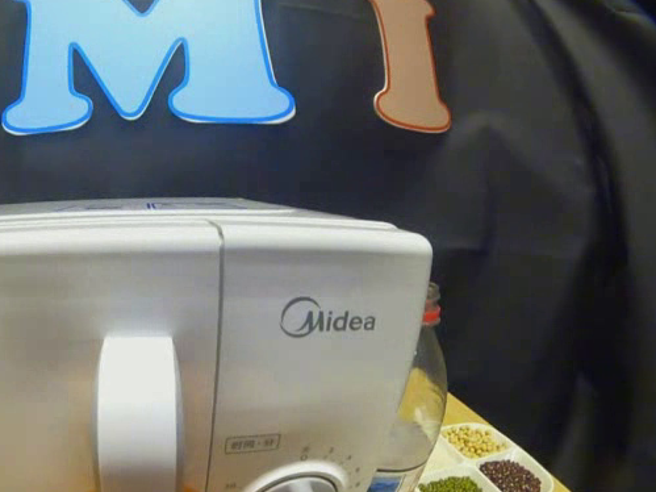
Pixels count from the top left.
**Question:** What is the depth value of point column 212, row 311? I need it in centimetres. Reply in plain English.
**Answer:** In this image, the depth of point column 212, row 311 is roughly 10.8 centimetres.

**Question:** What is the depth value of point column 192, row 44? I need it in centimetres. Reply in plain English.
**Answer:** In this image, the depth of point column 192, row 44 is roughly 45.5 centimetres.

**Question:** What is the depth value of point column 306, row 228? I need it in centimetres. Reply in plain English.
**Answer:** In this image, the depth of point column 306, row 228 is roughly 12.1 centimetres.

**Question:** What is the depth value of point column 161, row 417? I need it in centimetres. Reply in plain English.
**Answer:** In this image, the depth of point column 161, row 417 is roughly 8.6 centimetres.

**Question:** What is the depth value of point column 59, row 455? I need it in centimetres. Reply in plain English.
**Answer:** In this image, the depth of point column 59, row 455 is roughly 9.3 centimetres.

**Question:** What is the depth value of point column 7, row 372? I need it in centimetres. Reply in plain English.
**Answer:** In this image, the depth of point column 7, row 372 is roughly 8.5 centimetres.

